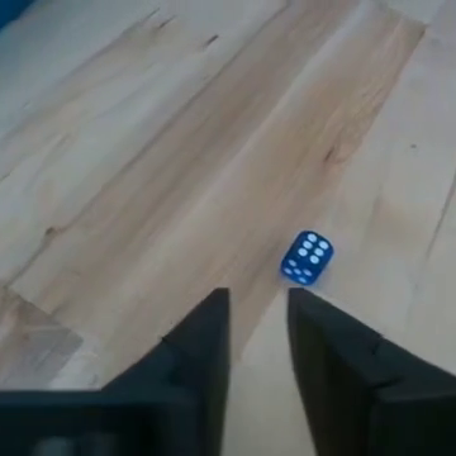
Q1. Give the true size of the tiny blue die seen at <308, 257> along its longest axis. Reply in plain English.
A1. Around 19 millimeters long.

